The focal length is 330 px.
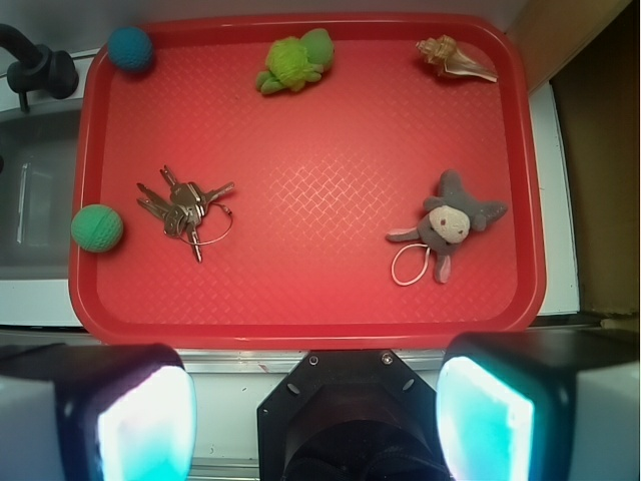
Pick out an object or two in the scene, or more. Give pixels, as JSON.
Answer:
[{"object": "red tray", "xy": [301, 325]}]

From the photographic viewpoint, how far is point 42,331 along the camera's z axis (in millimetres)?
312
